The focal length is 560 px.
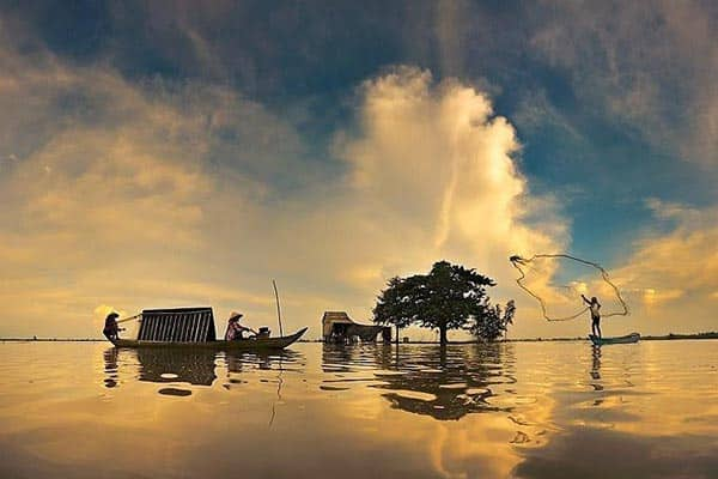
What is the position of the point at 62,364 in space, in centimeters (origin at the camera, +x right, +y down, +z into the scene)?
(-910, 384, 1731)

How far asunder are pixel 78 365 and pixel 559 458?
1582 cm

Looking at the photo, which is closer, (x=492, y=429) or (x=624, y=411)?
(x=492, y=429)

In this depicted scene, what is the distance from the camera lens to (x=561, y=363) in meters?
17.1

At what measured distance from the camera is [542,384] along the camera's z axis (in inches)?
394

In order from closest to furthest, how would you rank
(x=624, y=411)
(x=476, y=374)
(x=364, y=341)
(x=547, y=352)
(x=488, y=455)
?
1. (x=488, y=455)
2. (x=624, y=411)
3. (x=476, y=374)
4. (x=547, y=352)
5. (x=364, y=341)

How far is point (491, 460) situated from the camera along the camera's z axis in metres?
4.40

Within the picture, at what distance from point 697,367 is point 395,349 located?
2286 cm

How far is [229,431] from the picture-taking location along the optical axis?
18.2 ft

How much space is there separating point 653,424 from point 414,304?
4670cm

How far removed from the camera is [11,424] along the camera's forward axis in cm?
611

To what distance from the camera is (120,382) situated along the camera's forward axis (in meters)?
10.7

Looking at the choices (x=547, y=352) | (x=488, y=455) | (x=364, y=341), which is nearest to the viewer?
(x=488, y=455)

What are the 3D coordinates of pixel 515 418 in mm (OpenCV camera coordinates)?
(1729, 1981, 6238)

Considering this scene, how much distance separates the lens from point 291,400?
25.6ft

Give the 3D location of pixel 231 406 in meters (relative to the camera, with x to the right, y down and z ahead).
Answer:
(-1.63, 2.14, 7.22)

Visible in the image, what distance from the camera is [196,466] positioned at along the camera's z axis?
169 inches

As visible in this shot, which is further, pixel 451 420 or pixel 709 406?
pixel 709 406

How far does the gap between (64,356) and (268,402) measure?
20.8m

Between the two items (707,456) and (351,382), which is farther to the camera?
(351,382)

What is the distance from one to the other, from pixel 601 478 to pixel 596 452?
78 centimetres

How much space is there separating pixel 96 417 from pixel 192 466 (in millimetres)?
2848

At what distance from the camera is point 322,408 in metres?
7.08
